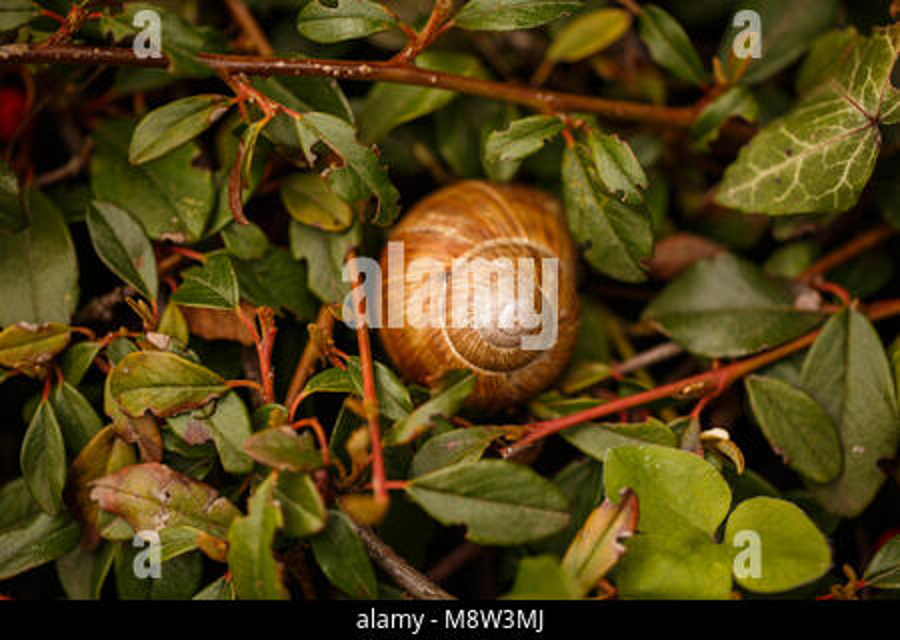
Q1. What would you say the width of the reddish stem at (369, 383) is? No need to be exact. Reply in plain English.
A1. It's about 2mm across.

Q2. Can you tell whether the green leaf at (729, 309) is broader than 40mm?
A2. nope

Q3. Measure longest side of the reddish stem at (369, 383). No need to be exact. Reply in plain English.
A3. I'd say 37mm.

Q4. how wide is the snail shell at (479, 283), more than 20mm?
A4. yep

Q5. Range to the snail shell at (479, 283)? No need to be exact. Reply in plain English.
A5. Close to 192mm.

Q6. The green leaf at (729, 309) length? No need to be exact. Reply in plain English.
A6. I'd say 31mm.

